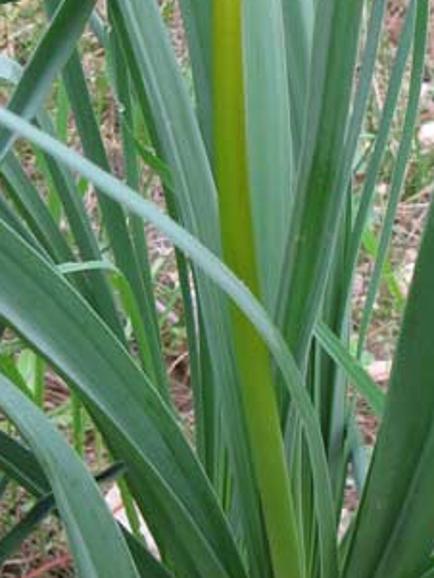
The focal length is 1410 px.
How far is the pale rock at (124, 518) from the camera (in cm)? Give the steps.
Edges: (112, 483), (156, 558)
Actual size ≈ 7.1 cm
Size in pixels = √((156 − 112)² + (558 − 483)²) = 87 px
Depth = focal length × actual size ÷ size in pixels = 1410 × 7.1 ÷ 87 = 115.1 cm
